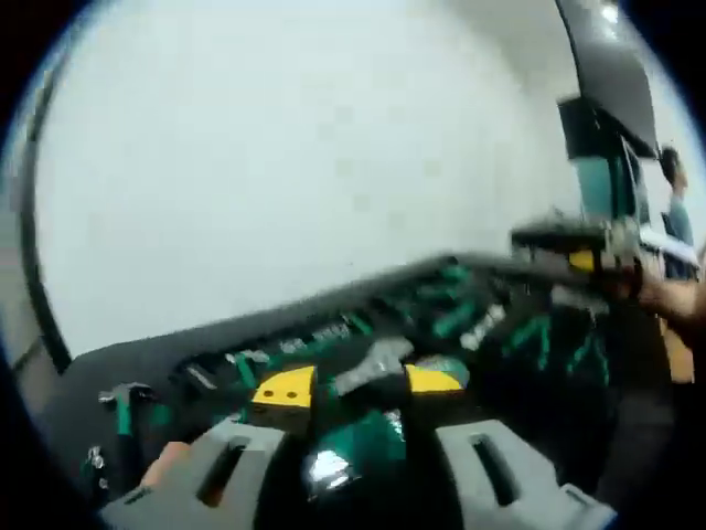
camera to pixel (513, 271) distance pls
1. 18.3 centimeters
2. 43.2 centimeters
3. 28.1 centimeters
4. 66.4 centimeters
2
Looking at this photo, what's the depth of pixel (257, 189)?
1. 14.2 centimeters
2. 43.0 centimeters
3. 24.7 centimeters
2
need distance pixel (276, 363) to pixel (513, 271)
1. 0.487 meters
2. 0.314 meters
1
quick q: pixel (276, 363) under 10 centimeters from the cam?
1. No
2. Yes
1
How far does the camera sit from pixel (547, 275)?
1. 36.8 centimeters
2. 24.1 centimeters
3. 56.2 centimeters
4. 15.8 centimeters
1
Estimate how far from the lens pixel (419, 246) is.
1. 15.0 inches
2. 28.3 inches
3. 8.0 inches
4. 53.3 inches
2
